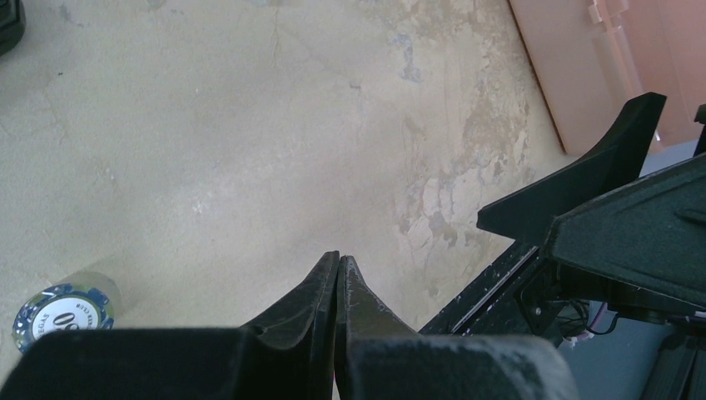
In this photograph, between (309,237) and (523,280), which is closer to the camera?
(309,237)

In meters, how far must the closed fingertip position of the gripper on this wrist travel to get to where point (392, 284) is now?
0.229

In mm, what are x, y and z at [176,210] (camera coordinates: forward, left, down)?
(269, 136, 7)

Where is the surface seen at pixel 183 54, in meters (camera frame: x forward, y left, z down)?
(0.279, 0.136, -0.115)

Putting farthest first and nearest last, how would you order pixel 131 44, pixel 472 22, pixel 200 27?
pixel 472 22
pixel 200 27
pixel 131 44

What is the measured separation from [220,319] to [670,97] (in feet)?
1.729

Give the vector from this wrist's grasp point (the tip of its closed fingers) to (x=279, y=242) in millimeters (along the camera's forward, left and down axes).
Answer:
(160, 60, 11)

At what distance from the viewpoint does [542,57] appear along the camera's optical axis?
48.9 cm

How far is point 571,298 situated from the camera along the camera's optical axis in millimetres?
474

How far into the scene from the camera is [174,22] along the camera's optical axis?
10.93 inches

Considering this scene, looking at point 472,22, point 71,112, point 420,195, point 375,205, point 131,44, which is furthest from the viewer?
point 472,22

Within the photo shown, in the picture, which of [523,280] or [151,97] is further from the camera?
[523,280]

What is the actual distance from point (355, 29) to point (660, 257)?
336 millimetres

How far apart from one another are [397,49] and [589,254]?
0.338 meters

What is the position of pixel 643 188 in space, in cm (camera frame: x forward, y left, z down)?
(10.5, -8.5, -0.4)

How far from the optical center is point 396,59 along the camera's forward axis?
1.278ft

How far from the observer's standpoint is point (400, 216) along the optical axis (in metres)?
0.377

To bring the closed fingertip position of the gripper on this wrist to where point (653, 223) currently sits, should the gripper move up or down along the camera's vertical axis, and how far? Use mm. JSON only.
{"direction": "up", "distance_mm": 18}

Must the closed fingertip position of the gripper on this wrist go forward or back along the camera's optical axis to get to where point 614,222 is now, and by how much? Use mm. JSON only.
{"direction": "back", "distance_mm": 42}

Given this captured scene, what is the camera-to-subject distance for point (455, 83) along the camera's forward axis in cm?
43.4

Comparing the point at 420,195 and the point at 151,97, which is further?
the point at 420,195

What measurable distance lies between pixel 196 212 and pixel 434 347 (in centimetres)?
27.7

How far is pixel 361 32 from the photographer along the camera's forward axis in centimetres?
36.9

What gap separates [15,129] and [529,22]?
55.2cm

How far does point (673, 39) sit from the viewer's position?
1.258 ft

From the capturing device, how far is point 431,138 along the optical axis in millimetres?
407

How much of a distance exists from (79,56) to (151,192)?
103mm
